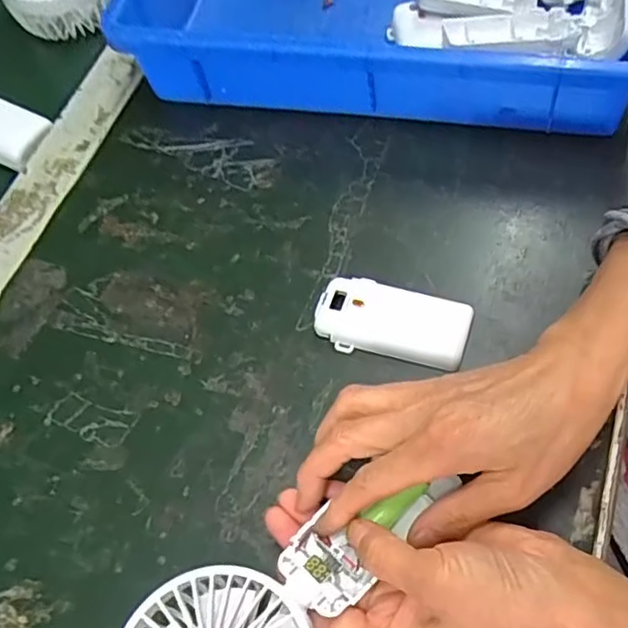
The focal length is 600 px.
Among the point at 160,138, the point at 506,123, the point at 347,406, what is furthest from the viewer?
the point at 160,138

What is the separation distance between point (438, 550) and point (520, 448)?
5.6 centimetres

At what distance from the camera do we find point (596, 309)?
280 mm

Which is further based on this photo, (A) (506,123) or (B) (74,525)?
(A) (506,123)

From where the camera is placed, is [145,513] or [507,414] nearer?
[507,414]

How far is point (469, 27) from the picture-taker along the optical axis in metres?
0.473

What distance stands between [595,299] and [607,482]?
0.102 m

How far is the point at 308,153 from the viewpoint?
47.0 centimetres

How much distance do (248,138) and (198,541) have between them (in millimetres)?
298

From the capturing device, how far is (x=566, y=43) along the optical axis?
0.445m

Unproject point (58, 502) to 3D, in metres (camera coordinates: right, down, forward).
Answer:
(-0.140, 0.109, 0.347)

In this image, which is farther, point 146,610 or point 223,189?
point 223,189

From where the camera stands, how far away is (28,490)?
354mm

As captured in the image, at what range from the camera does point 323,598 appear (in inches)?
10.43

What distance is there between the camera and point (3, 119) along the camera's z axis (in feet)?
1.733

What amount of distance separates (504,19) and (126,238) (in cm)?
31.5

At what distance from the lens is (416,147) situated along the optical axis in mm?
457

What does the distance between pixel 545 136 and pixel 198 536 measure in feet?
1.165

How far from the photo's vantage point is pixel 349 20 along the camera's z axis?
53.7 centimetres

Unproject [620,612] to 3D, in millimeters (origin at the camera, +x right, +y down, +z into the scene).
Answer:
(130, 126, 220)

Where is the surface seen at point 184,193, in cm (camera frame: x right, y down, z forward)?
(-8.5, -7.8, 46.1)

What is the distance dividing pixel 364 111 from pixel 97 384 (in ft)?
0.874

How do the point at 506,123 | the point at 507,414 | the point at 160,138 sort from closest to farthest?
the point at 507,414 → the point at 506,123 → the point at 160,138
